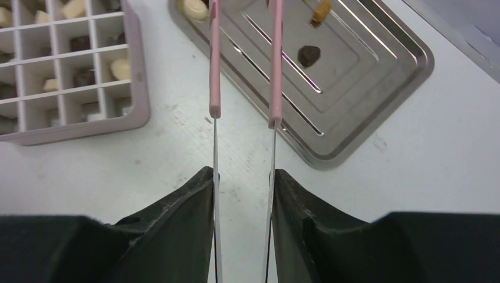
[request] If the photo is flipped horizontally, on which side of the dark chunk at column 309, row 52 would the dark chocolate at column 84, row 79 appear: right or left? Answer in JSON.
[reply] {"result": "right"}
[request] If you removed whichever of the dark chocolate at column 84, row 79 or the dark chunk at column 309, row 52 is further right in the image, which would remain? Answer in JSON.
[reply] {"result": "the dark chocolate"}
